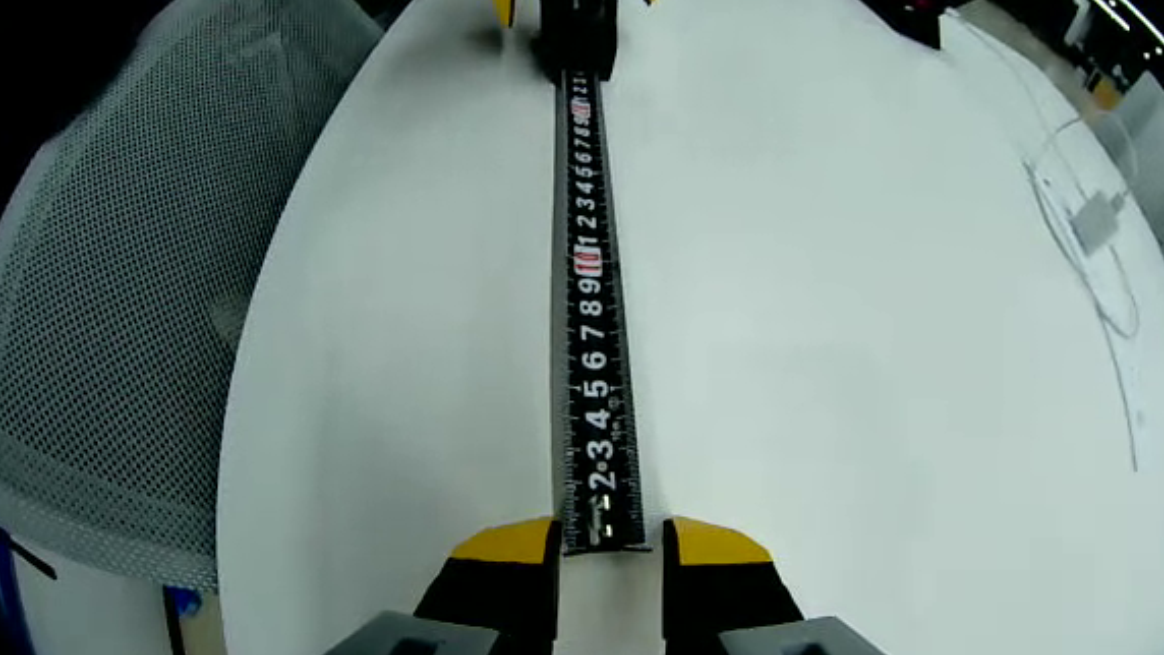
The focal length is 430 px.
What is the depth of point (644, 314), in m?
0.163
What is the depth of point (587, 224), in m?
0.177
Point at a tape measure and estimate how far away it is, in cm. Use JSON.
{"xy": [591, 342], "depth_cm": 15.2}
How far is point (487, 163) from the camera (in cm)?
20.0
